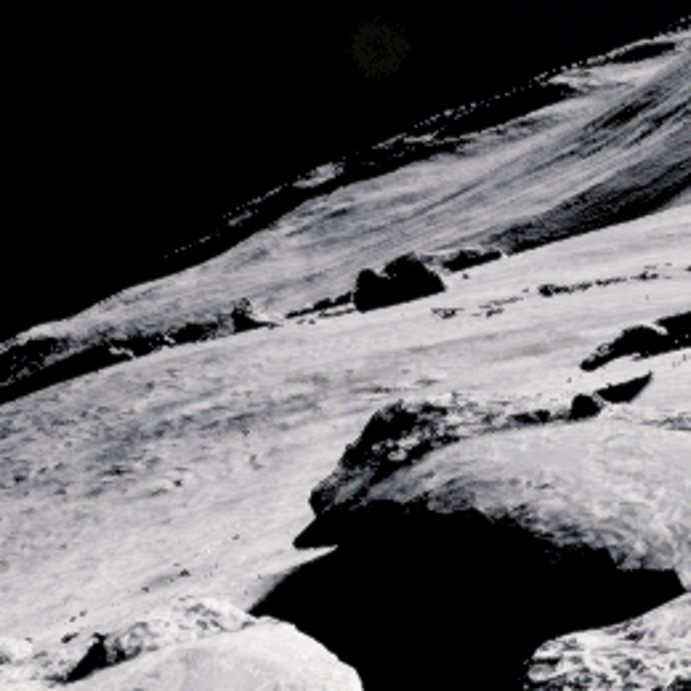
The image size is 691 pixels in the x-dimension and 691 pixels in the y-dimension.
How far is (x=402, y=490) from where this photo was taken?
11.9 ft

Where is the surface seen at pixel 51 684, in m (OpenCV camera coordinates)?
(-0.86, 0.96, 2.60)

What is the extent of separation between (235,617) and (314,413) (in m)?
17.5

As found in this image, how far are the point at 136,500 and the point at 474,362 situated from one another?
809 cm

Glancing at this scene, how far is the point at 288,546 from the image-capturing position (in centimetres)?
671

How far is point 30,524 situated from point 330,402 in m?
7.59

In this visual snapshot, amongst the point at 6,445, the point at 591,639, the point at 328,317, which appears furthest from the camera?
the point at 328,317

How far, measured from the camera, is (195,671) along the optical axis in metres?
2.22

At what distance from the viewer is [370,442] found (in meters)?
4.77

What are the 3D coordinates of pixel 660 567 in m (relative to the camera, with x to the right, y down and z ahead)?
(0.85, 0.58, 2.52)

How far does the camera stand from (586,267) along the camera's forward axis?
4585cm

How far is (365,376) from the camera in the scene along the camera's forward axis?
23.3 metres

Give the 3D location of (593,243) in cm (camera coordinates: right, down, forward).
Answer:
(1703, -744, 5982)

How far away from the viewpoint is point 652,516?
8.97 feet

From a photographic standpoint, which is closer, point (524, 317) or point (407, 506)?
point (407, 506)

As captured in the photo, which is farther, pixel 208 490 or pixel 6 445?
pixel 6 445

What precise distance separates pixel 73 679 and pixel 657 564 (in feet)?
5.56

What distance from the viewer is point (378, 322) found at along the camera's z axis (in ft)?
127

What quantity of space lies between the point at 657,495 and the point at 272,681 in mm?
1428

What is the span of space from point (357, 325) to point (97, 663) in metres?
37.3

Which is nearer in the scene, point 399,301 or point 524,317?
point 524,317

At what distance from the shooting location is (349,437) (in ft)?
52.1

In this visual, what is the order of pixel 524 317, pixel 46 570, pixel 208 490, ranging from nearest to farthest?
pixel 46 570
pixel 208 490
pixel 524 317
